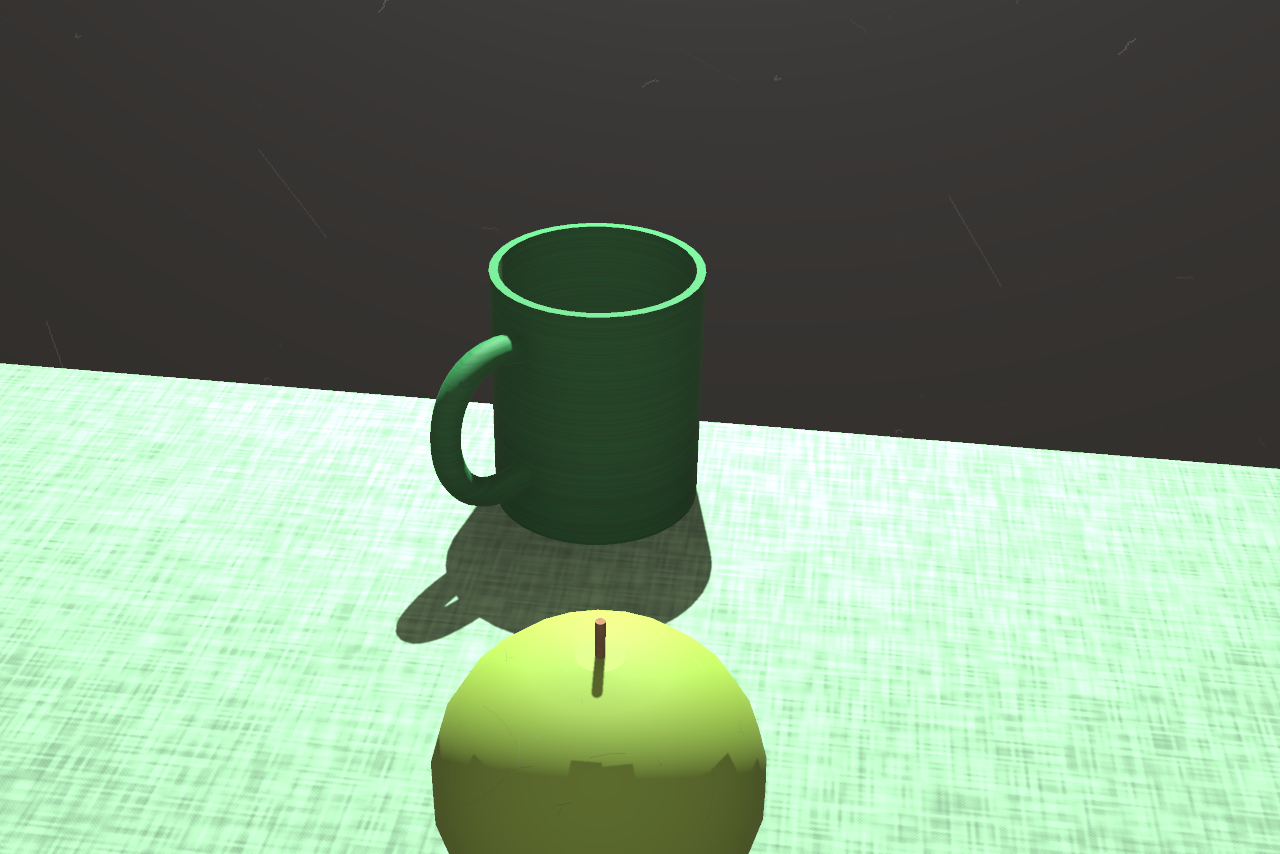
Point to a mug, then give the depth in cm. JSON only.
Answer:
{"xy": [585, 384], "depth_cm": 50.3}

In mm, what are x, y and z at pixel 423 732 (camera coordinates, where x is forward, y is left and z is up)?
(455, 63, -88)

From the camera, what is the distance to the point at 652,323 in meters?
0.497

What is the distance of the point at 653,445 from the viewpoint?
52.1 cm

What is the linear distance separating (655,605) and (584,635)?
0.134 m

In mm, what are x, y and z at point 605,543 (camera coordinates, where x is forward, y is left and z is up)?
(535, 12, -40)

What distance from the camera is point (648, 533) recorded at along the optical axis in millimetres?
539

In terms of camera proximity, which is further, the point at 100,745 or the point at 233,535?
the point at 233,535

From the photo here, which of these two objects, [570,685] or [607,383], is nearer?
[570,685]

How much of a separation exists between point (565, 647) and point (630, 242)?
8.43 inches

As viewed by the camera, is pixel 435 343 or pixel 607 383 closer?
pixel 607 383

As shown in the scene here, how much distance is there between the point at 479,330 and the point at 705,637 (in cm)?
31.4

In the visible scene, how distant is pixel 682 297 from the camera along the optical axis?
503mm

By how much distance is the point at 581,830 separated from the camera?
0.347 metres

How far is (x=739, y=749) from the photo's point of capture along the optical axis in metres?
0.366

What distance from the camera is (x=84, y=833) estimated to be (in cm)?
41.9

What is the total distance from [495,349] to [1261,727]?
25.7 cm

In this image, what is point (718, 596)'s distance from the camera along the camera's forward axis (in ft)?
1.680
